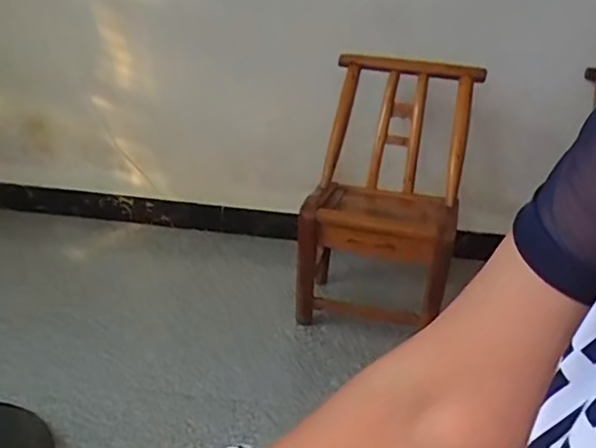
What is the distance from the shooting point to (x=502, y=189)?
1929mm

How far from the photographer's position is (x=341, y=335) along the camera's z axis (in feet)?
5.000

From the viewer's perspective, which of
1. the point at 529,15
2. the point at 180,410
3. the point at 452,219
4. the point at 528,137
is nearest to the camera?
the point at 180,410

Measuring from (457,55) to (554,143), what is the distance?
17.44 inches

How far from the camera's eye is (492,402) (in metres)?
0.292

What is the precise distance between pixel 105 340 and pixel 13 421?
30.2 centimetres

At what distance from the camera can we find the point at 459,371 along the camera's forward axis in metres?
0.304

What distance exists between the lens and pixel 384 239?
1451 mm

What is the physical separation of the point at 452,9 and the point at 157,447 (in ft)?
4.154

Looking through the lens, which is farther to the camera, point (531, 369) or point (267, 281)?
point (267, 281)

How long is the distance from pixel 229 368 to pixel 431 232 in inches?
23.11

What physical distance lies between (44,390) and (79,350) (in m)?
0.175

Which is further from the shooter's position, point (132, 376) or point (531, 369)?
point (132, 376)

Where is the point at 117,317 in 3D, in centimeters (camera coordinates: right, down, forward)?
(-48.1, 25.0, 159.2)

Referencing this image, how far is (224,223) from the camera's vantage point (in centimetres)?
203.8

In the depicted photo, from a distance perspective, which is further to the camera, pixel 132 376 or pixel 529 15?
pixel 529 15

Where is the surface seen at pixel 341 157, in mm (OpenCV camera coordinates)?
(128, -193, 1738)

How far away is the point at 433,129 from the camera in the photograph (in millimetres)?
1749

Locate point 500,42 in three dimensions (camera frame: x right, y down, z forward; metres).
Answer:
(0.558, -0.498, 1.642)

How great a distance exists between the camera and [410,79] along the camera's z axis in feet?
5.639

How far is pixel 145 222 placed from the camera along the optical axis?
2021mm

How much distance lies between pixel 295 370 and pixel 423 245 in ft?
1.429

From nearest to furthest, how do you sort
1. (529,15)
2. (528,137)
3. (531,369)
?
(531,369)
(529,15)
(528,137)
